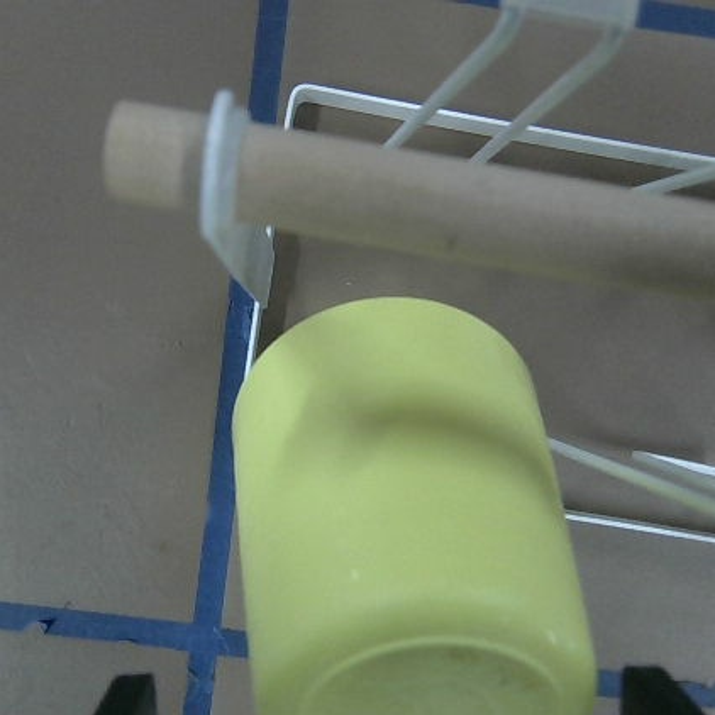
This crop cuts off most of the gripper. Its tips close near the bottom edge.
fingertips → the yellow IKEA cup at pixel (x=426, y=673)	1.7 inches
